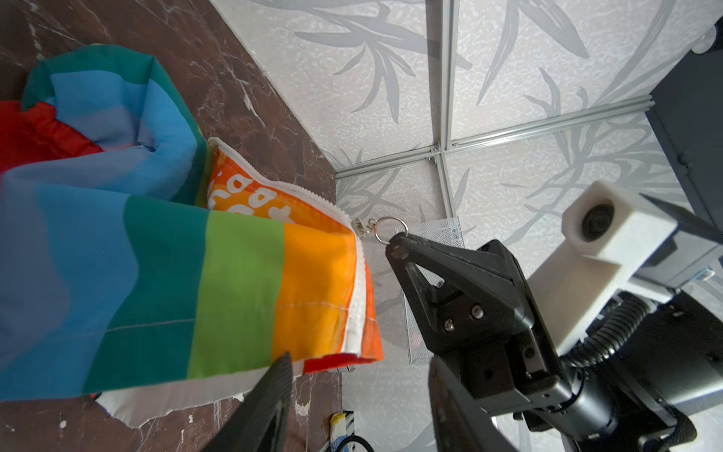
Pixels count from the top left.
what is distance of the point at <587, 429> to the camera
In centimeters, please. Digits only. 18.3
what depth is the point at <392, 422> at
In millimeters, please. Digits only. 701
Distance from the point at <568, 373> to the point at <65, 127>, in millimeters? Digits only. 388
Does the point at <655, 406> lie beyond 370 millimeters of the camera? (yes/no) No
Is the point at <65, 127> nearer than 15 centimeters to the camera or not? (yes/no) No
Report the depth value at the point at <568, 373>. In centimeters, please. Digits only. 15.1
